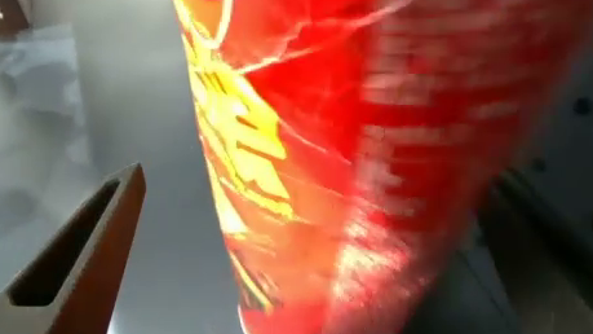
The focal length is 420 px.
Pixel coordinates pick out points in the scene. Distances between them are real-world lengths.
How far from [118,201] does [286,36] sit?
0.209 ft

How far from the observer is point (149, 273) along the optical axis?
0.650 ft

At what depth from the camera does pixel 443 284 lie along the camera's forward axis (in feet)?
0.659

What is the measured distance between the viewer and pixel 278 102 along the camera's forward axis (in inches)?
2.76

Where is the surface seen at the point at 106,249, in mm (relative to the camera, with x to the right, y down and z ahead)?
(-43, 19, 93)

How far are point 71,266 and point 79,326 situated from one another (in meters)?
0.014

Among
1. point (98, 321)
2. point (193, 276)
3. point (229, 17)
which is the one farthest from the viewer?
point (193, 276)

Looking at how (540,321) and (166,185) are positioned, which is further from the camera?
(166,185)

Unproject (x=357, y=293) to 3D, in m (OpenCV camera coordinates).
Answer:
(0.015, 0.032, 0.105)

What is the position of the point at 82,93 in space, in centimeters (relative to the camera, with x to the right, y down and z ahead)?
(-14.4, -4.9, 28.0)

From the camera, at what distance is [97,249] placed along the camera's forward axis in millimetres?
88

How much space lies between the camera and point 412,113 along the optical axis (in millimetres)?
66

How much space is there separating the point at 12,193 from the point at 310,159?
0.219 m

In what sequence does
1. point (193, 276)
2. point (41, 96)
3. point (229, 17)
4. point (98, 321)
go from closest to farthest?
point (229, 17) < point (98, 321) < point (193, 276) < point (41, 96)

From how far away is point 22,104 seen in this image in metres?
0.271

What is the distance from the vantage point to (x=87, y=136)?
255 millimetres

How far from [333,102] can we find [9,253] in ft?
0.687

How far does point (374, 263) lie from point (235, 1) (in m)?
0.063

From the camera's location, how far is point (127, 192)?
10.7cm

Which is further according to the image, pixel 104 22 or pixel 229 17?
pixel 104 22

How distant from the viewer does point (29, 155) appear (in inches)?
9.58

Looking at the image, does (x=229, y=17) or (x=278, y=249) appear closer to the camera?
(x=229, y=17)
